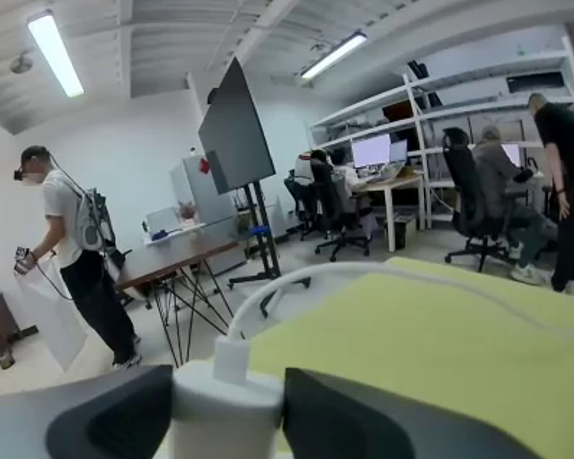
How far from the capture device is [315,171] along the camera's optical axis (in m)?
2.292

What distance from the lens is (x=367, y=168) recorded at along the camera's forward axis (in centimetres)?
294.8

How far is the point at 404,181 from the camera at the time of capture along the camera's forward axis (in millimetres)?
2360

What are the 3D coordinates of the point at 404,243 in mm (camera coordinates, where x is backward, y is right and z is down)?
(-2381, 1302, 124)

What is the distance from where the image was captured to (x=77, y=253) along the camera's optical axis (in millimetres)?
926

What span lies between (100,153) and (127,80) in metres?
0.968

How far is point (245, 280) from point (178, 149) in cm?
201.3

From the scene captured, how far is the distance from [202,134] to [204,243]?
1337mm

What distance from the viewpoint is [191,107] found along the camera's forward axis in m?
2.739

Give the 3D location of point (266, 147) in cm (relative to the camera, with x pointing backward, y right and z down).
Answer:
(-117.4, -10.2, -44.5)

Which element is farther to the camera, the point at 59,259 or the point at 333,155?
the point at 333,155

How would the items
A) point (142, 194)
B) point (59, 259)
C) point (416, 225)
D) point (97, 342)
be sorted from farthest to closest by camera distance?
1. point (416, 225)
2. point (142, 194)
3. point (97, 342)
4. point (59, 259)

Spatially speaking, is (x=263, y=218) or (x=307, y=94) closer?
(x=263, y=218)

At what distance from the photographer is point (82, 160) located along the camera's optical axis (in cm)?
192.0

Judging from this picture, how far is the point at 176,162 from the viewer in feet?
8.702

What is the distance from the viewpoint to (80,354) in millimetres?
1211

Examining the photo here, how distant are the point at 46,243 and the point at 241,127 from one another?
4.571ft
